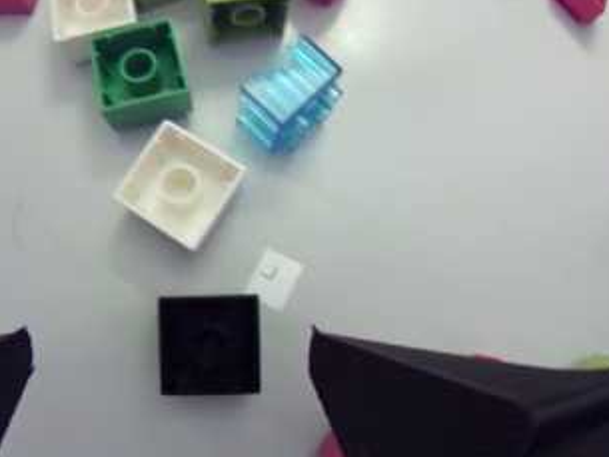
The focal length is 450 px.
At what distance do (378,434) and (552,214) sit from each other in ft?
0.518

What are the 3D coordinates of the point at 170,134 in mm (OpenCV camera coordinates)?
(-44, -31, 143)

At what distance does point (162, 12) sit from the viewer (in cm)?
16.9

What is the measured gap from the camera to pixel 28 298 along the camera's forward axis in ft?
0.475

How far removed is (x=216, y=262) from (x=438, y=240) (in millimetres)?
88

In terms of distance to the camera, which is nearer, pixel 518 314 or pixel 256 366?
pixel 256 366

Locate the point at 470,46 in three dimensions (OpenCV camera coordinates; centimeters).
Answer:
(8.4, -8.3, 19.5)

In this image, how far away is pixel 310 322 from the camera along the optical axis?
16.4cm

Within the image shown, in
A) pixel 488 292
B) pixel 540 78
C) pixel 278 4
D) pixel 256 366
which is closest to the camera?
pixel 256 366

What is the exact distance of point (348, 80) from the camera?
179mm

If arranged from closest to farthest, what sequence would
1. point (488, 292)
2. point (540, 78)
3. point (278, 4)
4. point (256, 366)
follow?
point (256, 366) < point (278, 4) < point (488, 292) < point (540, 78)

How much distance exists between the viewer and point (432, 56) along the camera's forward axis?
18.9 centimetres

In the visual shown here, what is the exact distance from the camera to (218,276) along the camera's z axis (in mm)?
160

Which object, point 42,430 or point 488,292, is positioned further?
point 488,292

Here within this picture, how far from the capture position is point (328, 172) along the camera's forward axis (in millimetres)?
172

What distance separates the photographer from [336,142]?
0.175 m

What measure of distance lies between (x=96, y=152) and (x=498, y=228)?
16.7cm

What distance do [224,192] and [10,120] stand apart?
0.312ft

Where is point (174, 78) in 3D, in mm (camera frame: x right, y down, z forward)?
(-45, -55, 153)

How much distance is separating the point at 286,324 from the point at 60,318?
0.084 m

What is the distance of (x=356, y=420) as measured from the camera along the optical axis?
89 mm

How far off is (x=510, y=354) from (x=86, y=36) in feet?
0.696

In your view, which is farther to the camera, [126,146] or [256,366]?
[126,146]
